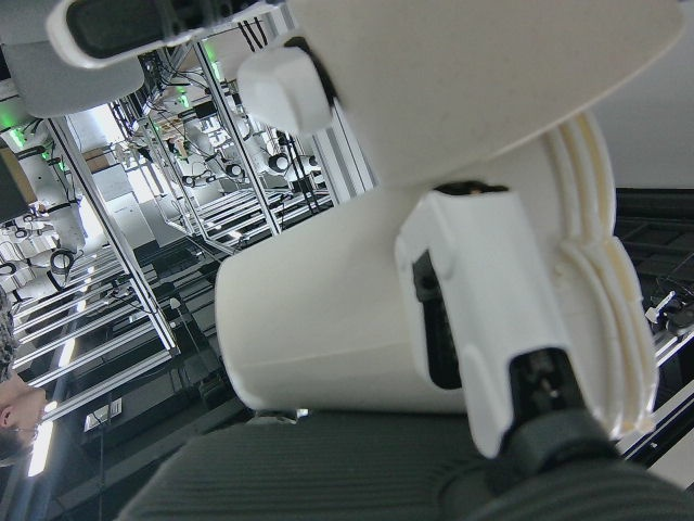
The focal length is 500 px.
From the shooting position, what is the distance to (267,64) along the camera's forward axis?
0.192 metres

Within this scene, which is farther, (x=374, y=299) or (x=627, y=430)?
(x=374, y=299)

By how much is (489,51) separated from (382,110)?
4.0cm

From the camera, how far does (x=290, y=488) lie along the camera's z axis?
0.456 ft

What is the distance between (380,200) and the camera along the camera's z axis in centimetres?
19.2

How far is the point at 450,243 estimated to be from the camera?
0.332 feet

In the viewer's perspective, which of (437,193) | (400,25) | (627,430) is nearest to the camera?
(437,193)

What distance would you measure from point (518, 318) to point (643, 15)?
0.247 feet

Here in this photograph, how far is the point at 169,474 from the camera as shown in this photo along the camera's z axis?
14.1 cm

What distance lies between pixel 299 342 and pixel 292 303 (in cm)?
1.6

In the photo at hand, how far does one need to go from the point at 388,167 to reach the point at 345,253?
1.42 inches

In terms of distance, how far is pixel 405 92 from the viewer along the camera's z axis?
0.538ft

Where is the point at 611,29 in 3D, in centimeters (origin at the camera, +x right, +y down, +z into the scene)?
(5.8, -5.2, 11.1)

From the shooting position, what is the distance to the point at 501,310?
0.091 metres

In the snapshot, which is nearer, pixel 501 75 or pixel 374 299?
pixel 501 75

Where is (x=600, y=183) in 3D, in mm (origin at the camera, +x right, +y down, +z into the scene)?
(81, -26, 161)

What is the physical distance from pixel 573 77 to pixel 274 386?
15.5cm

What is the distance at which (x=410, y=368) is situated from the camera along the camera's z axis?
0.176 metres

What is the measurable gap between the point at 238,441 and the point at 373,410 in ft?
0.174

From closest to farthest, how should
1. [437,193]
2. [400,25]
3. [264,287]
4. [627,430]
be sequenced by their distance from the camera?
[437,193], [627,430], [400,25], [264,287]

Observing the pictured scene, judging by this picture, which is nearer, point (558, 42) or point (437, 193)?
point (437, 193)

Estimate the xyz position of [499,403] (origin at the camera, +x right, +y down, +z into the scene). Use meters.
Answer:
(0.026, 0.024, 0.088)

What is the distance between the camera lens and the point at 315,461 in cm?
15.7
